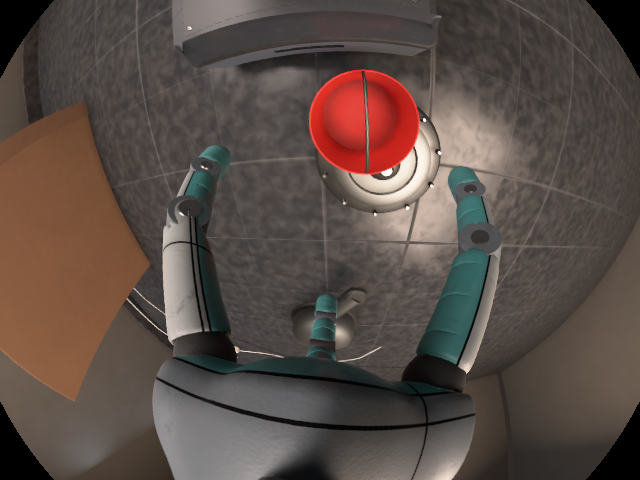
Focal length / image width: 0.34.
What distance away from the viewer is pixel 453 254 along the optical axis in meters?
0.742

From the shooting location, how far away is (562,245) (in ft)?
2.022

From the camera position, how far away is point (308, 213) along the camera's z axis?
701 millimetres

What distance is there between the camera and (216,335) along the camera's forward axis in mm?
50

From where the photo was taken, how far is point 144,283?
47.39 inches

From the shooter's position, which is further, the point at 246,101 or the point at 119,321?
the point at 119,321

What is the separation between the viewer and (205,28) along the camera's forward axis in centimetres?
18.8

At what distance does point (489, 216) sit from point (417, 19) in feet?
1.065

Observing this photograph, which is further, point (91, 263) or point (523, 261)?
point (523, 261)

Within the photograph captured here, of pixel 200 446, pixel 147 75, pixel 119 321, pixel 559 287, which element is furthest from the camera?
pixel 119 321

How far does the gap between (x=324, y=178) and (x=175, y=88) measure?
1.861ft

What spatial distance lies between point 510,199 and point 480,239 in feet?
2.670

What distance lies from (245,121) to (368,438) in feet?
2.154

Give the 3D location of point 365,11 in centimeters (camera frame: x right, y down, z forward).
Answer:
(6.3, -31.5, 17.2)

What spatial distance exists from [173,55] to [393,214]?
88.3cm

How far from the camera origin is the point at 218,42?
22.8cm

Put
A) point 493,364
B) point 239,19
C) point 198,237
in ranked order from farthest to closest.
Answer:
1. point 493,364
2. point 239,19
3. point 198,237

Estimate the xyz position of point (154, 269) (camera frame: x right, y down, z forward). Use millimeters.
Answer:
(-1023, 182, 1054)

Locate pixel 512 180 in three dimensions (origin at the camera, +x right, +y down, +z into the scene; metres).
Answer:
(0.660, -0.204, 0.512)

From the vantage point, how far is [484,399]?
6.004ft

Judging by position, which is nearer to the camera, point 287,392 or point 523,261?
point 287,392

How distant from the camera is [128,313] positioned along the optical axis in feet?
4.630

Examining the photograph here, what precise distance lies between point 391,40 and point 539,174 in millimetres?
718
